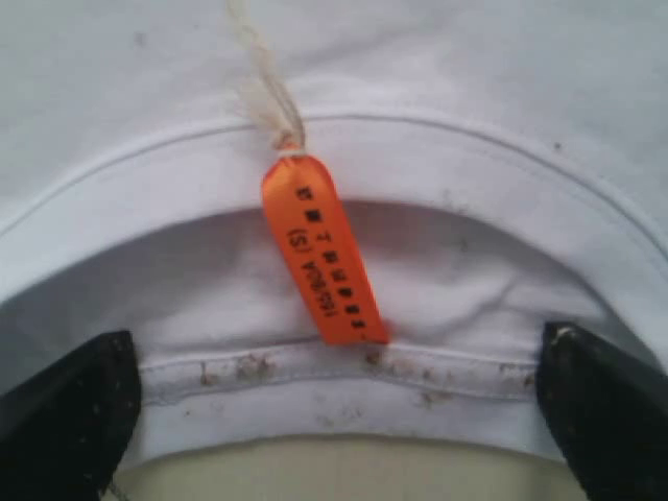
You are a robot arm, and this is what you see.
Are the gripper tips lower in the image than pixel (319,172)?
Yes.
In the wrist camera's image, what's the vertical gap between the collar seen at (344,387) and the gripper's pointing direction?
Roughly 0.4 inches down.
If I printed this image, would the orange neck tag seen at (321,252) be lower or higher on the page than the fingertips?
In the image, the orange neck tag seen at (321,252) appears higher than the fingertips.
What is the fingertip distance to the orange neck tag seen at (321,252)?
1.3 inches, roughly.
